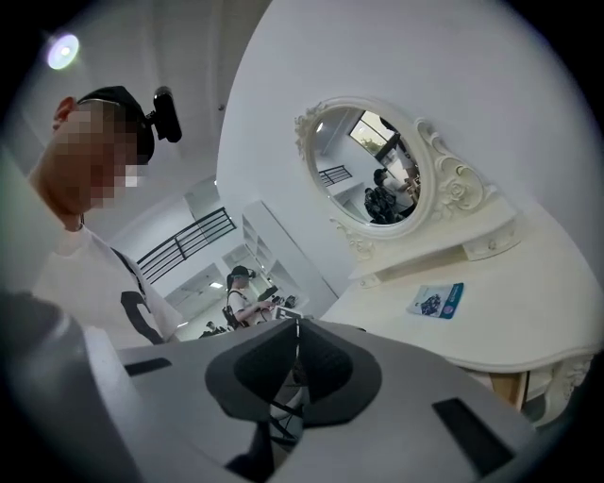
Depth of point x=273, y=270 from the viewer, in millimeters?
Roughly 1769 mm
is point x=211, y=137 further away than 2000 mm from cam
Yes
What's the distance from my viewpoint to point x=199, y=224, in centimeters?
Roughly 331.8 cm
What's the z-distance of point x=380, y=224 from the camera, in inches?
Roughly 24.2 in
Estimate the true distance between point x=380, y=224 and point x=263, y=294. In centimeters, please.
Roughly 241.0 cm
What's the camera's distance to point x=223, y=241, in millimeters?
Roughly 3148 mm
